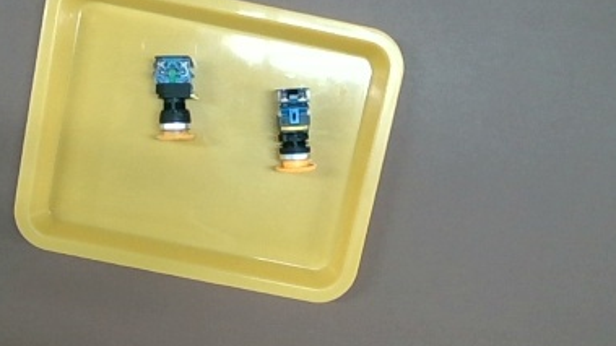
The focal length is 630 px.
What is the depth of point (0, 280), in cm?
63.6
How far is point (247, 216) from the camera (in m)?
0.625
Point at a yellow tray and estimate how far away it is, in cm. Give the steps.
Pixel: (202, 208)
Edge pixels: (31, 102), (380, 172)
Size in pixels = sqrt((380 - 31)^2 + (172 - 102)^2) = 356 px
Actual size: about 33.3 cm
Depth = focal length * actual size / size in pixels = 630 * 33.3 / 356 = 58.9 cm
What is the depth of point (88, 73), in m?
0.606
